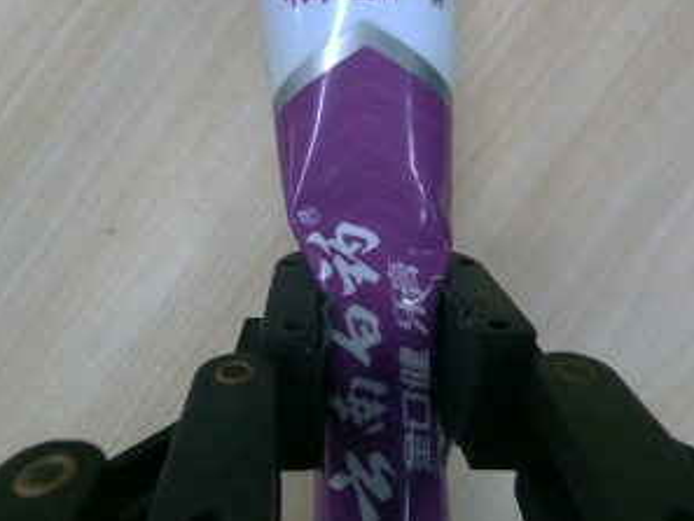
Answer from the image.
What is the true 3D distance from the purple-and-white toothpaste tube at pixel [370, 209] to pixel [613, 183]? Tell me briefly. Straight-line distance, the purple-and-white toothpaste tube at pixel [370, 209] to pixel [613, 183]: 2.8 inches.
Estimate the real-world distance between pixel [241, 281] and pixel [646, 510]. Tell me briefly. As the crow flies, pixel [241, 281] to pixel [646, 510] is 3.7 inches.
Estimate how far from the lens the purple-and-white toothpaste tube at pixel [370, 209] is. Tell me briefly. The purple-and-white toothpaste tube at pixel [370, 209] sits 3.2 inches from the camera.
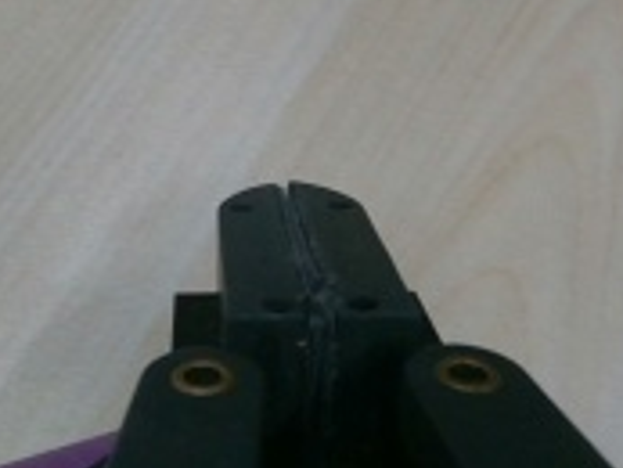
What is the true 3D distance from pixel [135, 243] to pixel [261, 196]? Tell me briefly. Straight-line distance, pixel [135, 243] to pixel [261, 196]: 1.3 inches.
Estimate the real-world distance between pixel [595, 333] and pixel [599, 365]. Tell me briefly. As the crow flies, pixel [595, 333] to pixel [599, 365] is 0.2 inches.
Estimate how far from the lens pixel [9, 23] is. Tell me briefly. Pixel [9, 23] sits 5.8 inches from the camera.
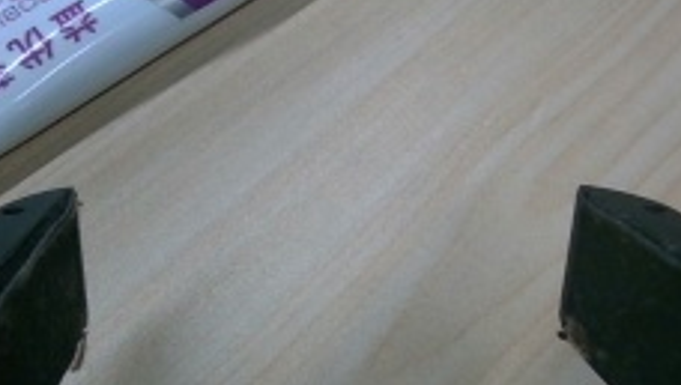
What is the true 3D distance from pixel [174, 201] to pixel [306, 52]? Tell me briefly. Straight-line distance, pixel [174, 201] to pixel [306, 52]: 1.9 inches.
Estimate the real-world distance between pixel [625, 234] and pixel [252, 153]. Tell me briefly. As the crow flies, pixel [625, 234] to pixel [252, 153] is 3.1 inches.
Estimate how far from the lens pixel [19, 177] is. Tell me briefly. Pixel [19, 177] sits 5.1 inches from the camera.
